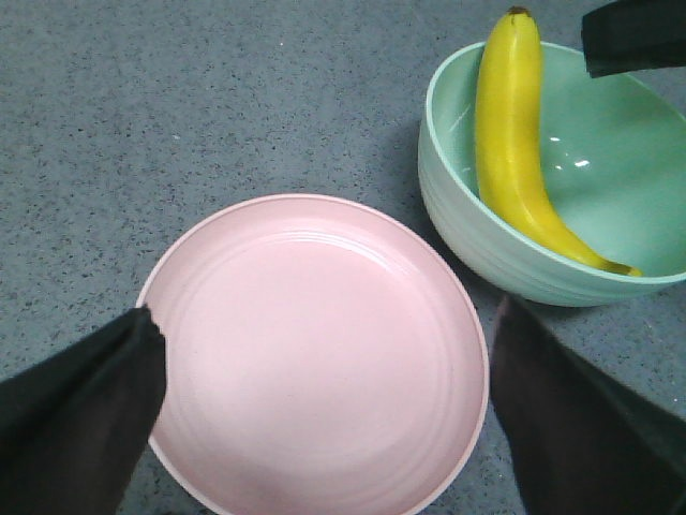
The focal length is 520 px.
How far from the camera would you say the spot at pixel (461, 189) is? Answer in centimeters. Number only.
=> 27.7
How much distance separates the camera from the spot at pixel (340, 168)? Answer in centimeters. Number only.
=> 40.0
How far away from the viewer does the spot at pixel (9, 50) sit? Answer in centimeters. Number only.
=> 40.1
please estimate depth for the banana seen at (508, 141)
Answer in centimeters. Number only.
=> 33.6
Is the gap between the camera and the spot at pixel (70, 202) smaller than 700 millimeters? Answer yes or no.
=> yes
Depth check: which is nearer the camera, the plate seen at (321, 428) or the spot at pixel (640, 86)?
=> plate seen at (321, 428)
